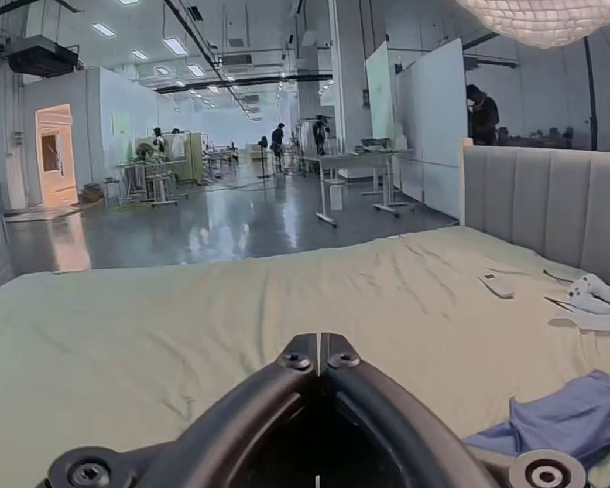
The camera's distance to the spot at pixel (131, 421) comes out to 47.3cm.
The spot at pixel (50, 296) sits 93.7cm from the camera.
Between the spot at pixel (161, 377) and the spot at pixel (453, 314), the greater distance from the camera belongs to the spot at pixel (453, 314).
